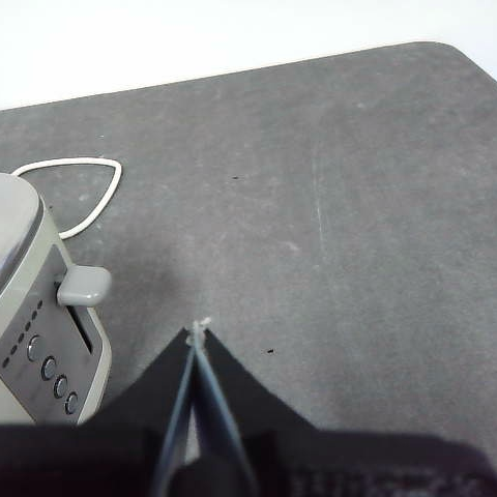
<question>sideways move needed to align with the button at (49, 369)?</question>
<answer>3.5 inches to the left to line up with the button at (49, 369).</answer>
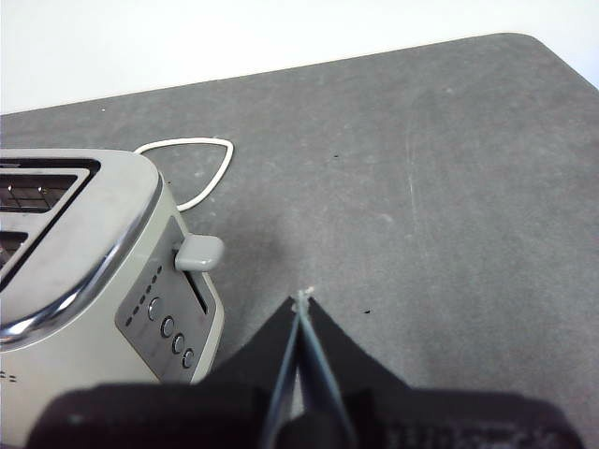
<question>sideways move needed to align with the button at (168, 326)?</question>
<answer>3.5 inches to the left to line up with the button at (168, 326).</answer>
